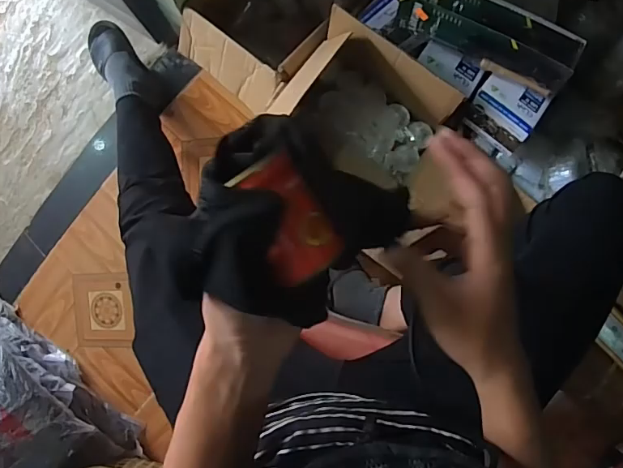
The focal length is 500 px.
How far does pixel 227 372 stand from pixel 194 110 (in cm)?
90.7

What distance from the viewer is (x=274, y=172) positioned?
10.32 inches

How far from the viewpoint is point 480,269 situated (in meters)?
0.296

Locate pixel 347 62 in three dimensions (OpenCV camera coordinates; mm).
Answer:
(61, -300, 839)

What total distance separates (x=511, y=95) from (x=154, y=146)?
64.0 centimetres

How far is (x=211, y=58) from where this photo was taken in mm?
897

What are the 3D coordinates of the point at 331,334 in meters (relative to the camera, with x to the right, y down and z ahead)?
(0.023, 0.122, 0.594)

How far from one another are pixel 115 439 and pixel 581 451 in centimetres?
109.1

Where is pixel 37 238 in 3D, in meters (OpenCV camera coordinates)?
(-0.648, 0.016, 1.054)

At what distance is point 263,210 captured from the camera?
0.838ft

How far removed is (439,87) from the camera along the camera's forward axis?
703mm

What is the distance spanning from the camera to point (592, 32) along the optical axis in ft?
2.509

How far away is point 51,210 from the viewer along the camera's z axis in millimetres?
1057

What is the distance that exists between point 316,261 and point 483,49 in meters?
0.570

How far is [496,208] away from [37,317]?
1093 mm

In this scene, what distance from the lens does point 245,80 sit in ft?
2.909

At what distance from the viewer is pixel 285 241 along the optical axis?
26.6 centimetres
